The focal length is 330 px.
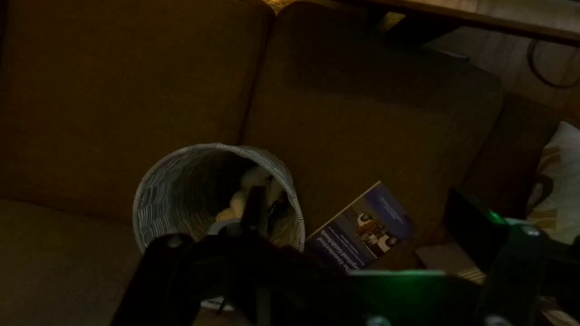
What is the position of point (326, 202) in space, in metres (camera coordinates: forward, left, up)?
(0.790, -0.079, -0.091)

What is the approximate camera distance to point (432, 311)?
8.2cm

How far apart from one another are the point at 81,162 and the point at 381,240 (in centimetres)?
74.0

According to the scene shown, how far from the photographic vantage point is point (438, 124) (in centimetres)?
75.6

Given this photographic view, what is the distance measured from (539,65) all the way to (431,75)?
2.342ft

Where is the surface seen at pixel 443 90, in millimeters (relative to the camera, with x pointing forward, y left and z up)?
(745, -337, 167)

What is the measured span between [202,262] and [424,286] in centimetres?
6.8

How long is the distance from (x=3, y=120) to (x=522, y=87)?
1554 mm

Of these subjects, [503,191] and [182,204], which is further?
[503,191]

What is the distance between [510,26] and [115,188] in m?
0.86

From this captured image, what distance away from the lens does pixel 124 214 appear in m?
0.81

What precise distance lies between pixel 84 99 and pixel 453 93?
0.84m

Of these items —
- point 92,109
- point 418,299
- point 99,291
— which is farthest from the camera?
point 92,109

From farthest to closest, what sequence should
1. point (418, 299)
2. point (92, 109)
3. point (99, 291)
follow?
point (92, 109) > point (99, 291) > point (418, 299)

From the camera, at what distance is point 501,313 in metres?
0.07

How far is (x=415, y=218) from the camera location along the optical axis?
79.3 cm

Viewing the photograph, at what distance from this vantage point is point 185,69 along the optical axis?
0.75 meters

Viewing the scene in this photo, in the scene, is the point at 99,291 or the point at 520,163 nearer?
the point at 99,291

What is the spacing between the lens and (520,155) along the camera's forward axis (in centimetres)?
77.5

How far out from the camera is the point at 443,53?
737mm

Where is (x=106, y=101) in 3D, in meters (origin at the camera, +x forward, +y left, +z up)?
(0.767, 0.430, 0.145)

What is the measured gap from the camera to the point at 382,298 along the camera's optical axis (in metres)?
0.08

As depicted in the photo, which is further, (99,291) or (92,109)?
(92,109)
